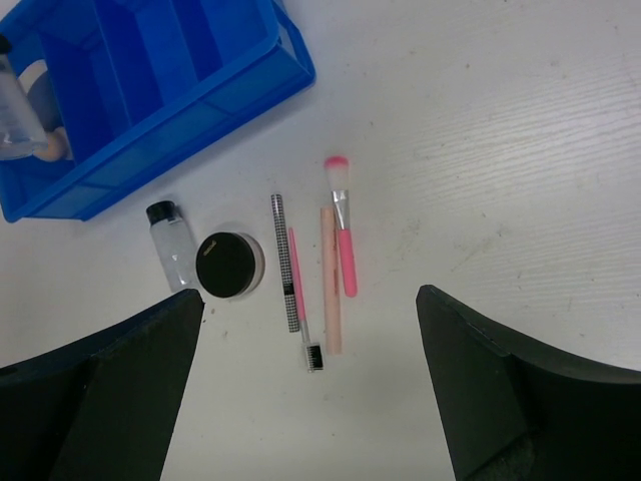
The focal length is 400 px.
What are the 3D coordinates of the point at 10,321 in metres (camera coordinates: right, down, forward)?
(-0.424, 0.106, 0.532)

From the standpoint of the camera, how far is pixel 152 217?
1.302 feet

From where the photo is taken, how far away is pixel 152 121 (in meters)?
0.325

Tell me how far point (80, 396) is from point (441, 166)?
29.9 centimetres

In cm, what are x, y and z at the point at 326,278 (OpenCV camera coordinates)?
(0.3, 3.1, 35.1)

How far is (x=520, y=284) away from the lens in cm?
30.0

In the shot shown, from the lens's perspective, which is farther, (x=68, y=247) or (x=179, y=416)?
(x=68, y=247)

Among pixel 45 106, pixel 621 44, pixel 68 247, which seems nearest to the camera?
pixel 621 44

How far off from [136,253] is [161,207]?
0.269 feet

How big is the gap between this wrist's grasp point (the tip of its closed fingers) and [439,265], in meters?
0.200

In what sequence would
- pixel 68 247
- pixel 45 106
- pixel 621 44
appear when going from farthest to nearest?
pixel 68 247, pixel 45 106, pixel 621 44

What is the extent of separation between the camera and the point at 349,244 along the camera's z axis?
34.6cm

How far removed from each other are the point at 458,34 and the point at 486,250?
17.4 centimetres

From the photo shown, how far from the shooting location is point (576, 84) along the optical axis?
0.937ft

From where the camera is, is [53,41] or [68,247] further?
[68,247]

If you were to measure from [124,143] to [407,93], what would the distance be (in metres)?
0.244

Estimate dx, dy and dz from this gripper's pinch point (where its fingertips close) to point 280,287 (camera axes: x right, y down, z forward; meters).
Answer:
(-0.034, 0.022, 0.228)

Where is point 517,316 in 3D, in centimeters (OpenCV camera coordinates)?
(14.9, 5.6, 30.1)

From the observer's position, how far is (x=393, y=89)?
0.336m

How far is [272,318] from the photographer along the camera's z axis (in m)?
0.380

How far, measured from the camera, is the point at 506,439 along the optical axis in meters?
0.078

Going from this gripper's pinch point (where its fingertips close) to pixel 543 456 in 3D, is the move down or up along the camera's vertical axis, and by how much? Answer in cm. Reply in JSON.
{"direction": "down", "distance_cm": 1.7}

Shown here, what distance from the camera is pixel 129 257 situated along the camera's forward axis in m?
0.449

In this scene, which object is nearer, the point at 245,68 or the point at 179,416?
the point at 245,68

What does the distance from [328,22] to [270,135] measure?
0.114 metres

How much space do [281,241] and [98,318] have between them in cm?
26.6

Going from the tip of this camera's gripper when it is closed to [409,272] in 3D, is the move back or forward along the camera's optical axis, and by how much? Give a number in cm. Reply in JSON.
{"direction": "forward", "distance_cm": 18.2}
